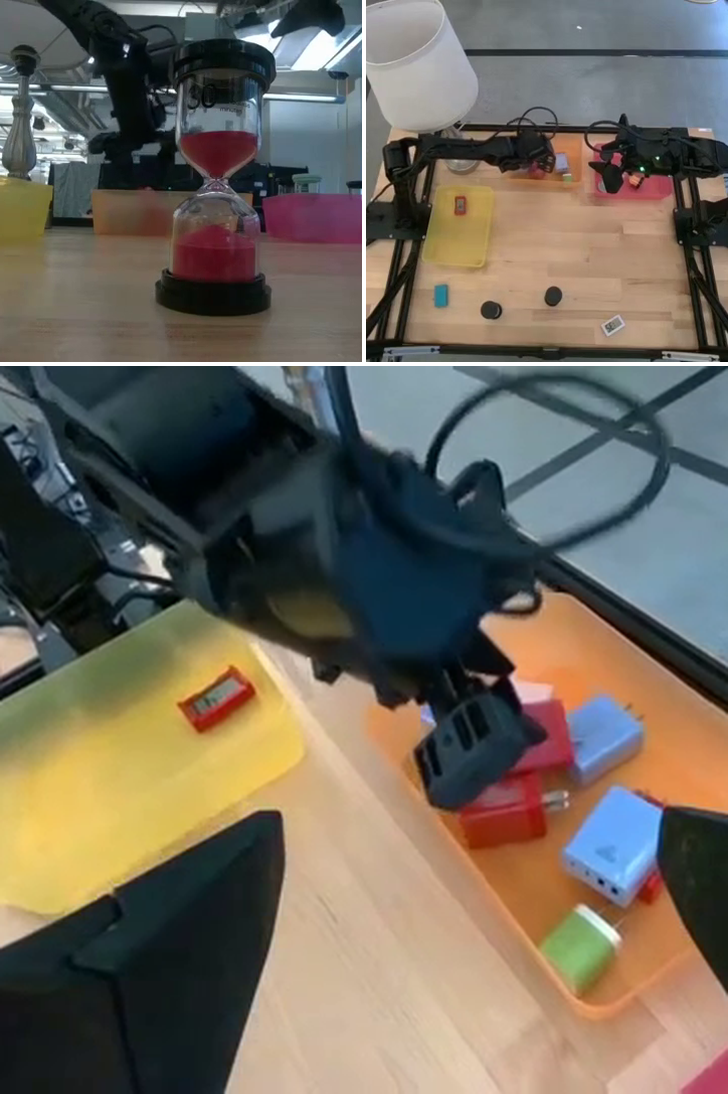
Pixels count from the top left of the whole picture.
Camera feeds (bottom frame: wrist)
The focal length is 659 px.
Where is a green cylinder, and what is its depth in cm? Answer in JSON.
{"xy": [585, 943], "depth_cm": 37.3}
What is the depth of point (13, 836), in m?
0.525
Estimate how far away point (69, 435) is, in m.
0.253
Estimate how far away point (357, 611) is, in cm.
22.3
